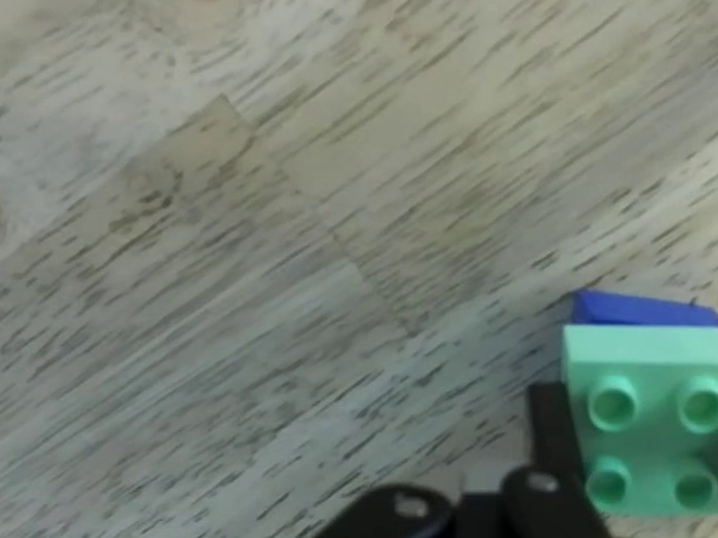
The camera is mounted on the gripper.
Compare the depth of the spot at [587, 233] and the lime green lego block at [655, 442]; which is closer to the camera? the lime green lego block at [655, 442]
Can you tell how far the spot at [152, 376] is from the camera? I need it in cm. ~19.9cm
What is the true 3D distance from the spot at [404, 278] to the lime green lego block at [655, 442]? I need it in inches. ~2.5in
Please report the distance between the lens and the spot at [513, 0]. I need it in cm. ~17.2cm
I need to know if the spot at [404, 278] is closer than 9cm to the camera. no
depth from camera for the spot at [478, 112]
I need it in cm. ~17.8cm
